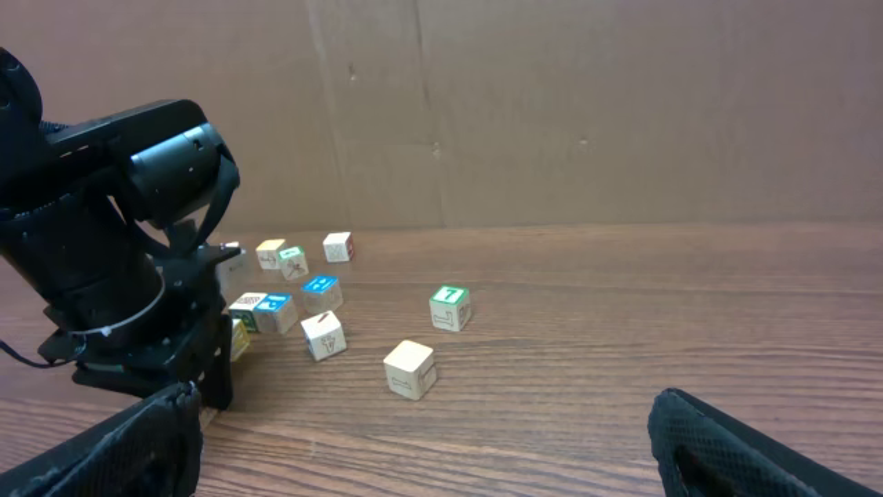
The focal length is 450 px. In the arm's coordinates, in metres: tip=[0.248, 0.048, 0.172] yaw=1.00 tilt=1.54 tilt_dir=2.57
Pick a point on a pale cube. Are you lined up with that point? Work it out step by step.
Pale cube: pixel (409, 363)
Going straight down, the gripper lands: below the image
Offset right in the image ≈ -0.042 m
Offset up in the image ≈ 0.200 m
Image right, in the arm's axes = (cos(yaw), sin(yaw)) = (cos(1.00), sin(1.00)) = (0.540, 0.841)
Image up, in the arm's axes = (-sin(yaw), cos(yaw)) = (-0.841, 0.540)
Move = offset right · image right + offset up · image up = -0.042 · (0.540, 0.841) + 0.200 · (-0.841, 0.540) = (-0.191, 0.073) m
Target = tip + move = (0.248, 0.048) + (-0.191, 0.073) = (0.057, 0.121) m
Distance to move = √((-0.191)² + 0.073²) = 0.204 m
Lined up (within 0.02 m)? 0.204 ≥ 0.02, so no
